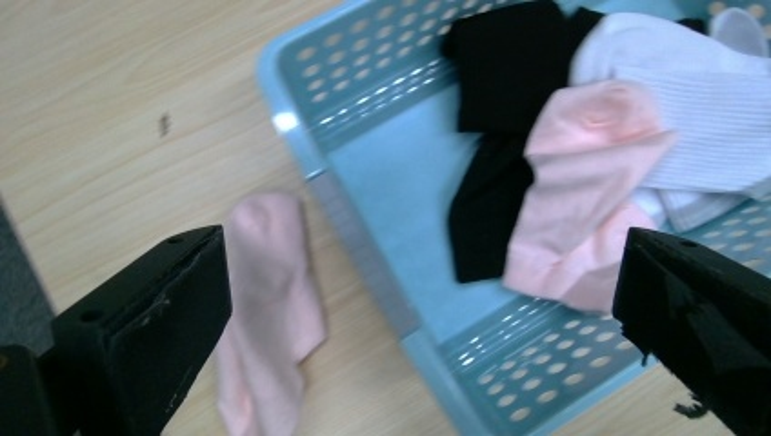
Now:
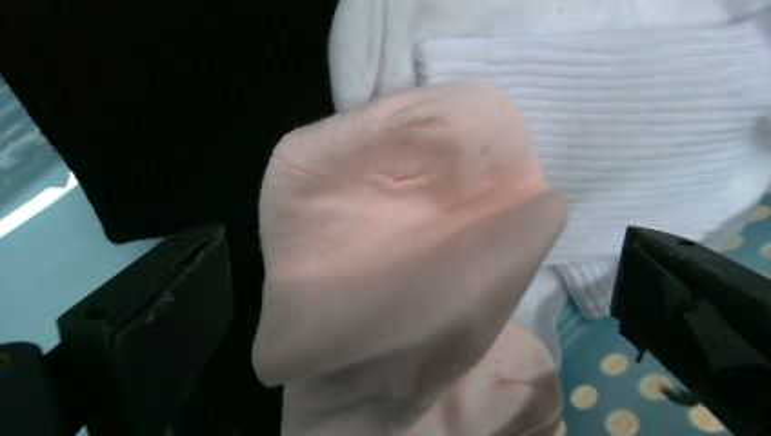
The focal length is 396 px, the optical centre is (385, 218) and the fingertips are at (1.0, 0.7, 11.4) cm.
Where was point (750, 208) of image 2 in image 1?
out of view
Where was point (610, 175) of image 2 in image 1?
[699, 141]
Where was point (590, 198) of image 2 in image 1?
[687, 152]
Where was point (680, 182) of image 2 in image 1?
[739, 151]
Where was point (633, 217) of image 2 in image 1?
[711, 167]
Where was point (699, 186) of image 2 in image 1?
[749, 155]
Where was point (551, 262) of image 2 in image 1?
[660, 186]
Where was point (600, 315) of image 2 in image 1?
[686, 228]
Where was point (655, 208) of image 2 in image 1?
[723, 163]
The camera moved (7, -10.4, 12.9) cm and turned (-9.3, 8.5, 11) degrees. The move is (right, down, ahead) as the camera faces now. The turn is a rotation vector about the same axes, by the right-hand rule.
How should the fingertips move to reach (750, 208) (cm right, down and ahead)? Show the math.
In image 1: out of view, so can't triangulate
Depth by eye: about 12.6 cm
Right of the camera = (x - centre x) * depth / focal length = (750 - 385) * 12.6 / 396 = 11.6 cm
Down from the camera = (y - centre y) * depth / focal length = (208 - 218) * 12.6 / 396 = -0.3 cm
Offset = (right, down, depth) - fingertips = (11.6, -0.3, 12.6) - (1.0, 0.7, 11.4) = (10.6, -1.0, 1.2) cm
Is that point where the fingertips would close? no
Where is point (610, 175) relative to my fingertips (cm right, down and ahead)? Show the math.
In image 1: (699, 141)
Lens distortion: small
Corrected for the turn = (699, 141) rotated by (9.3, -8.5, -11) degrees = (602, 31)
Shift in y = 31 - 175 = -144 px
Pixels from centre = 31 - 218 = -187 px
Depth = (focal length * move down - pixels from centre * move ahead) / shift = (396 * (-10.4) - (-187) * 12.9) / (-144) = (-4118.4 - (-2412.3)) / (-144) = -1706.1 / (-144) = 11.8 cm
Right of the camera = (x - centre x) * depth / focal length = (610 - 385) * 11.8 / 396 = 6.7 cm
Down from the camera = (y - centre y) * depth / focal length = (175 - 218) * 11.8 / 396 = -1.3 cm
Offset = (right, down, depth) - fingertips = (6.7, -1.3, 11.8) - (1.0, 0.7, 11.4) = (5.7, -2.0, 0.4) cm
Is that point where the fingertips would close? no
